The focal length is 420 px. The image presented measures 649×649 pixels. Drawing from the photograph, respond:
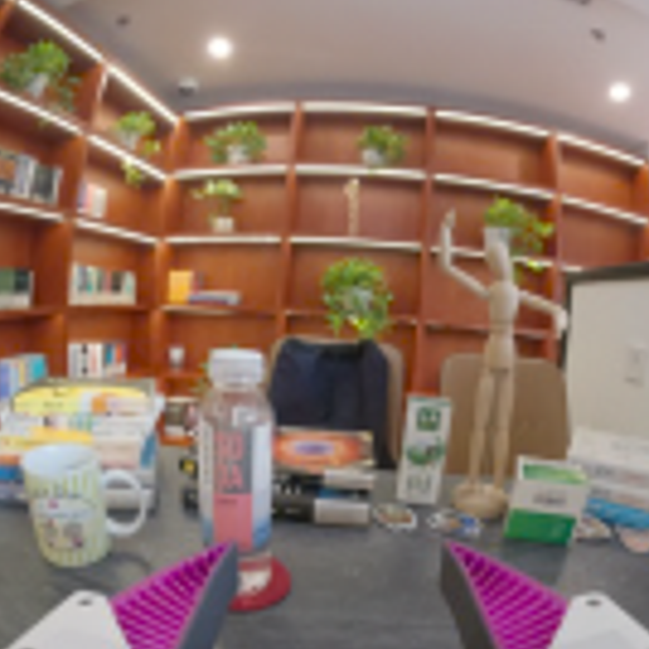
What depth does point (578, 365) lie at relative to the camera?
3.886 feet

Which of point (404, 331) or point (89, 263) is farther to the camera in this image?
point (404, 331)

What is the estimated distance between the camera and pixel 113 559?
0.308m

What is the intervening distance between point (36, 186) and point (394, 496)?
1856mm

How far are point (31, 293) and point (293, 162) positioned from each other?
156.3 cm

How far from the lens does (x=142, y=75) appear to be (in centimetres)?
201.8

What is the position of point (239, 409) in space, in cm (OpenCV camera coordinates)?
(-5.8, 5.7, 28.0)

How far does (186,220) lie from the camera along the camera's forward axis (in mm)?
2618

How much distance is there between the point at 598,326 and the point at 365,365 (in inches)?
28.20

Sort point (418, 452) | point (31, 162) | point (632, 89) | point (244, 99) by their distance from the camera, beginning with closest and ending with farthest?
1. point (418, 452)
2. point (31, 162)
3. point (632, 89)
4. point (244, 99)

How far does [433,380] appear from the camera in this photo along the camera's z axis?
2.465 meters

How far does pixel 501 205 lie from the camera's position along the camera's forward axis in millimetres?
2121

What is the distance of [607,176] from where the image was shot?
2223 millimetres

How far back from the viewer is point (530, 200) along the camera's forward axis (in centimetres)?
232.0

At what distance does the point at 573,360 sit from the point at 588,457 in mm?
924

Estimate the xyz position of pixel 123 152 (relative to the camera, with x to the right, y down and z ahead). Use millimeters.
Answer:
(-1060, -947, 1933)

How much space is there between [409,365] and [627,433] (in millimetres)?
1646

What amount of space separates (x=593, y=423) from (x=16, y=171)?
2296 mm

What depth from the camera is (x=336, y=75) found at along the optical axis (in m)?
2.199

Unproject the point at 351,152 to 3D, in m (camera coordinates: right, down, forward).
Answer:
(0.155, -1.069, 2.461)

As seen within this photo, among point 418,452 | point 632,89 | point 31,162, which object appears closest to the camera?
point 418,452

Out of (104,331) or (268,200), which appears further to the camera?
(268,200)

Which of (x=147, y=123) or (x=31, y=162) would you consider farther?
(x=147, y=123)
